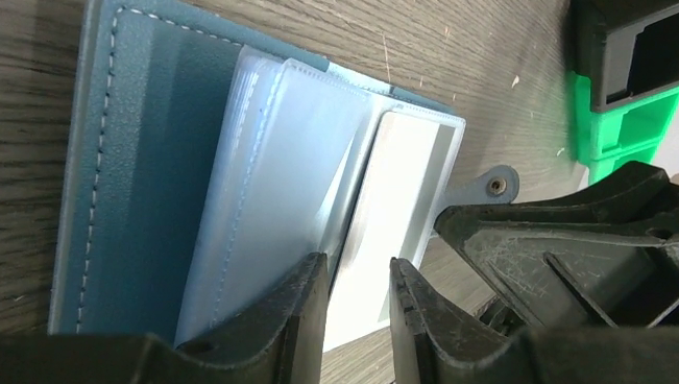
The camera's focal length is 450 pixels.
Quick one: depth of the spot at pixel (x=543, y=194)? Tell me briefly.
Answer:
The spot at pixel (x=543, y=194) has a depth from the camera of 459 millimetres.
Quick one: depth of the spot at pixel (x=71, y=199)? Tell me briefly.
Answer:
The spot at pixel (x=71, y=199) has a depth from the camera of 79 millimetres.
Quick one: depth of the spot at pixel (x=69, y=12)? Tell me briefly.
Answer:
The spot at pixel (x=69, y=12) has a depth from the camera of 73 millimetres.
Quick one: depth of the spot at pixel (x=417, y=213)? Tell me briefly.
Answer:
The spot at pixel (x=417, y=213) has a depth from the camera of 179 millimetres.
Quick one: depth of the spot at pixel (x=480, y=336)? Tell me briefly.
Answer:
The spot at pixel (x=480, y=336) has a depth from the camera of 77 millimetres.
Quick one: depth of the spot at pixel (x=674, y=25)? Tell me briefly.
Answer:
The spot at pixel (x=674, y=25) has a depth from the camera of 342 millimetres.
